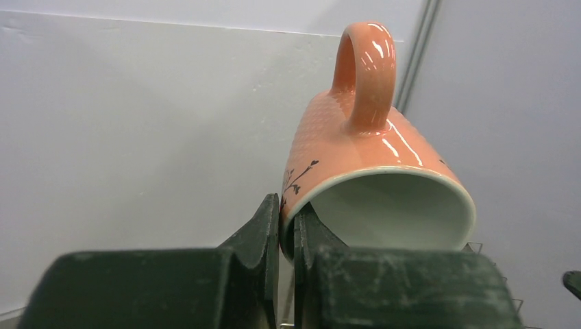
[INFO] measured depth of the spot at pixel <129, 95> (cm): 54.5
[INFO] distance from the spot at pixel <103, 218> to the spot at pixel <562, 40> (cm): 98.3
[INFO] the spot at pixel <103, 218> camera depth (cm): 63.9
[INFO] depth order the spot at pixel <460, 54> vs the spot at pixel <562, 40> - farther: spot at pixel <460, 54>
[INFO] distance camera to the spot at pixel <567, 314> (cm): 59.5
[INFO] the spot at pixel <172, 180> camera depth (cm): 67.4
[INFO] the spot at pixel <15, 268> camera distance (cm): 60.5
